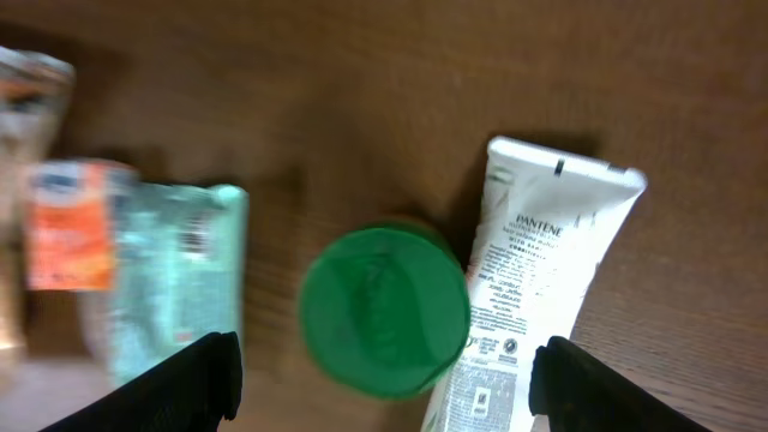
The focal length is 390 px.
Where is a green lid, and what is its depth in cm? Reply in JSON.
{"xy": [385, 301], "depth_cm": 14.6}
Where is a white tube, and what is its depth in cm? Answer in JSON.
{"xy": [558, 196], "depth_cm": 19.3}
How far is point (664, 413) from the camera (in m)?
0.060
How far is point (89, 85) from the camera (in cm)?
24.4
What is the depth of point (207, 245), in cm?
20.6
